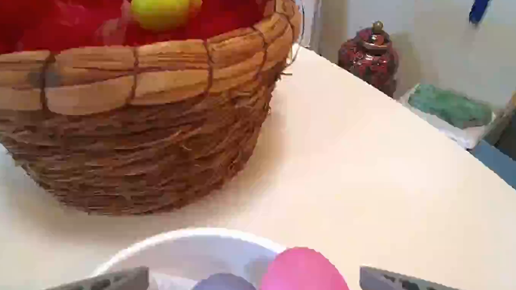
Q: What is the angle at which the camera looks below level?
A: 40 deg
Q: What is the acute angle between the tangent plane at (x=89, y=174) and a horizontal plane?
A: 81 deg
